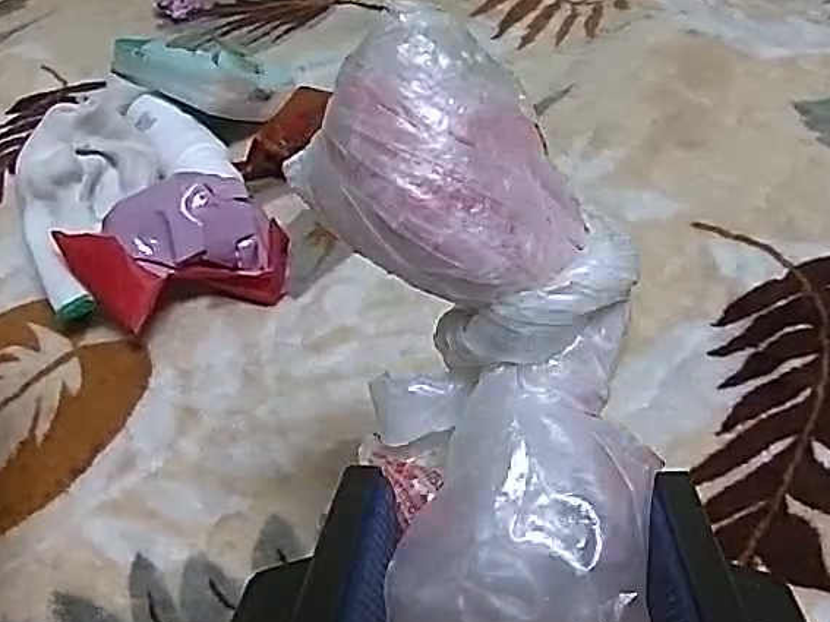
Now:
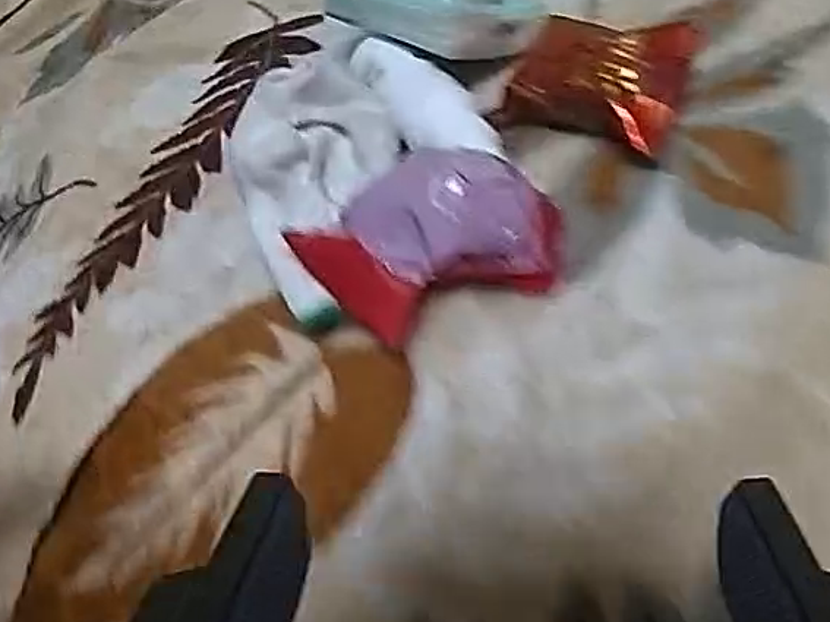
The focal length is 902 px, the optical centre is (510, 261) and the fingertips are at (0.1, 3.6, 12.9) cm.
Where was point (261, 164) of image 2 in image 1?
[41, 179]
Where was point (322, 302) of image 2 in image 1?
[78, 295]
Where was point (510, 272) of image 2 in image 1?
[240, 276]
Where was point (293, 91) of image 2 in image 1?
[77, 120]
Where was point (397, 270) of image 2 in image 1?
[145, 264]
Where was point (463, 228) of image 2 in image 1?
[205, 232]
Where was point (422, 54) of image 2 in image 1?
[187, 110]
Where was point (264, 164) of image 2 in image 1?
[43, 179]
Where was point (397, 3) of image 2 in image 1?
[173, 64]
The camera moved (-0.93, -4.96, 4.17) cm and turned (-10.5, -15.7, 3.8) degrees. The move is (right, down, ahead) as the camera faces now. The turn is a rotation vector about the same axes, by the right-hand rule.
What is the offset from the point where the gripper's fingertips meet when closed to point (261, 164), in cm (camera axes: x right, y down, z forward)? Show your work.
Match in image 1: (41, 179)
Lens distortion: large, but it mostly cancels out here
Corrected for the turn = (41, 179) rotated by (10.5, 15.7, -3.8) degrees = (304, 45)
Parallax in y = 45 − 164 = -119 px
Pixels from centre = 45 − 261 = -216 px
Depth = (focal length × move down − pixels from centre × move ahead) ÷ parallax = (902 × (-4.96) − (-216) × 4.17) ÷ (-119) = (-4473.92 − (-900.72)) ÷ (-119) = -3573.2 ÷ (-119) = 30.0 cm
Right of the camera ≈ -8.5 cm
Down from the camera ≈ -3.3 cm
Offset = (right, down, depth) − fingertips = (-8.5, -3.3, 30.0) − (0.1, 3.6, 12.9) = (-8.6, -6.9, 17.1) cm
Between the fingers? no
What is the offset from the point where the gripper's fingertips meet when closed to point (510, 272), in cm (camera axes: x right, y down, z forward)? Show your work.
Match in image 1: (240, 276)
Lens distortion: small
Corrected for the turn = (240, 276) rotated by (10.5, 15.7, -3.8) degrees = (490, 121)
Parallax in y = 121 − 272 = -151 px
Pixels from centre = 121 − 261 = -140 px
Depth = (focal length × move down − pixels from centre × move ahead) ÷ parallax = (902 × (-4.96) − (-140) × 4.17) ÷ (-151) = (-4473.92 − (-583.8)) ÷ (-151) = -3890.12 ÷ (-151) = 25.8 cm
Right of the camera = (x − centre x) × depth ÷ focal length = (510 − 510) × 25.8 ÷ 902 = 0.0 cm
Down from the camera = (y − centre y) × depth ÷ focal length = (272 − 261) × 25.8 ÷ 902 = 0.3 cm
Offset = (right, down, depth) − fingertips = (0.0, 0.3, 25.8) − (0.1, 3.6, 12.9) = (-0.1, -3.3, 12.9) cm
Between the fingers? no
